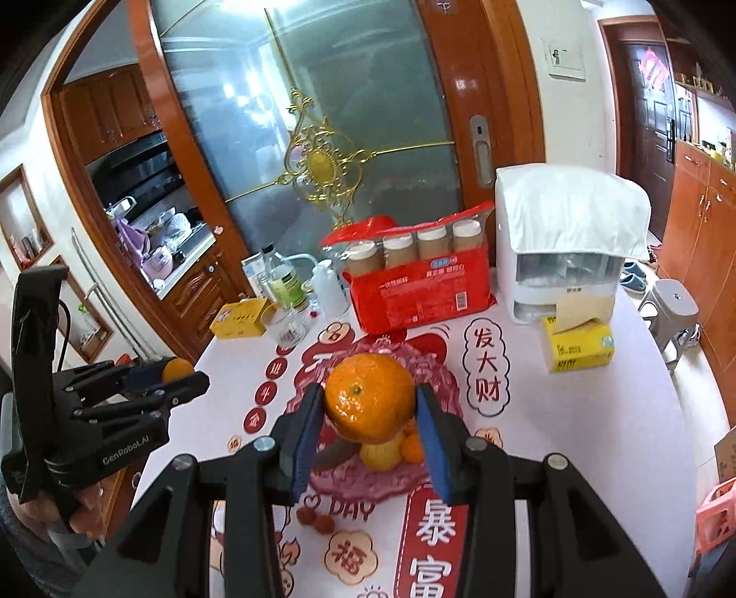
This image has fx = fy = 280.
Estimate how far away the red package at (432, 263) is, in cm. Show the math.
True size ~ 27.0 cm
Endpoints: (348, 282), (487, 251)
Apparent size = sqrt((487 - 348)**2 + (282 - 251)**2) = 142 px
Distance from the camera = focal length * true size / apparent size = 280 * 27.0 / 142 = 53.2 cm
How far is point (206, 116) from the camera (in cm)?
48.3
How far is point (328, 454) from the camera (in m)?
0.353
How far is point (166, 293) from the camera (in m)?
1.216
